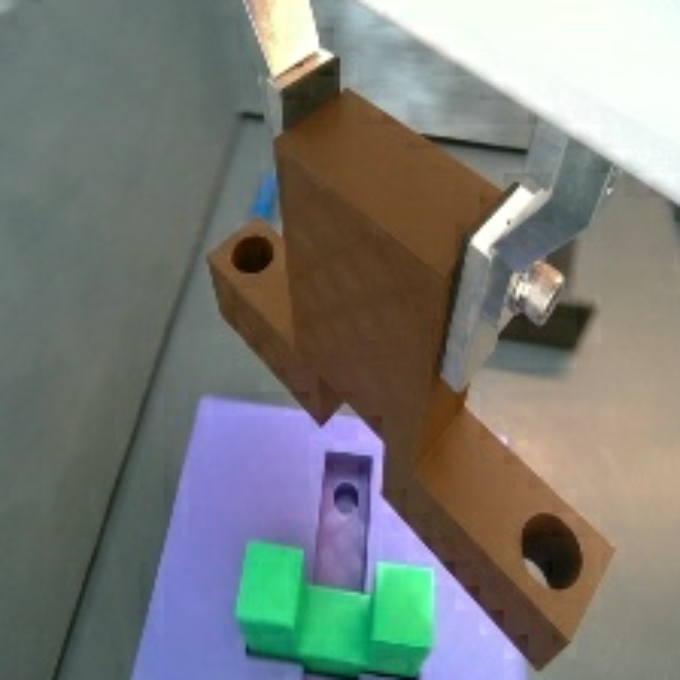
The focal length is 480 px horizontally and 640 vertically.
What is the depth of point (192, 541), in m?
0.309
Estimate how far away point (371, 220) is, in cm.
12.7
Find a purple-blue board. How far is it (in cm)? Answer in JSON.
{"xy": [250, 472], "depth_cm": 33.2}
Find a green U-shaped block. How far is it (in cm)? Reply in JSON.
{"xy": [390, 629], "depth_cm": 23.8}
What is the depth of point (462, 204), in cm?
13.0
